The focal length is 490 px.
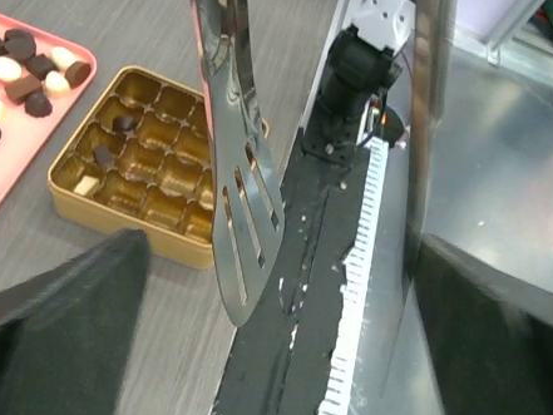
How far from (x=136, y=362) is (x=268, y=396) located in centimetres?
12.9

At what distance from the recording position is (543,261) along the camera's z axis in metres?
0.659

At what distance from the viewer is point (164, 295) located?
1.641 feet

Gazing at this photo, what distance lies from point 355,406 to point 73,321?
1.476ft

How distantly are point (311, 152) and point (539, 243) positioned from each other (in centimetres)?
34.5

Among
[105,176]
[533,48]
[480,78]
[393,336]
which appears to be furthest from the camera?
[533,48]

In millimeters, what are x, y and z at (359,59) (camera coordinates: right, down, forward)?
(96, -173, 563)

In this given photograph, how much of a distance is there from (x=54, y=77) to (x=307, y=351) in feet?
1.381

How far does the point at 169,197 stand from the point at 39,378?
430mm

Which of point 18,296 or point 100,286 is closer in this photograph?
point 18,296

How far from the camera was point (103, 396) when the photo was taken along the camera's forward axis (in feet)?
0.390

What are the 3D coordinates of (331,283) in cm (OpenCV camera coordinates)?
(6.2, 8.5, 55.5)

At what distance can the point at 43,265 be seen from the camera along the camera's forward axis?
1.582 ft

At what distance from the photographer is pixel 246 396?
1.556 ft

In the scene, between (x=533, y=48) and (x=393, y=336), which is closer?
(x=393, y=336)

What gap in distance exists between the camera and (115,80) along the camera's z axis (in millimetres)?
541

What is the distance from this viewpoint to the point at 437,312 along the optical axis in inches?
5.00

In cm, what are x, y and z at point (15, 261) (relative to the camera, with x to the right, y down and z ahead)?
(-24.9, 5.1, 47.6)

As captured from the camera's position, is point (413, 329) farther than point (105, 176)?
Yes

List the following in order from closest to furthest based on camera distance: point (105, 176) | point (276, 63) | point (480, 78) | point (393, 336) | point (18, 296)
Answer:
point (18, 296)
point (105, 176)
point (393, 336)
point (276, 63)
point (480, 78)

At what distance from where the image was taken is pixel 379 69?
0.562m

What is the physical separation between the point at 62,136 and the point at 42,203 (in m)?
0.087

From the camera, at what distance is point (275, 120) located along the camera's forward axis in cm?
65.0
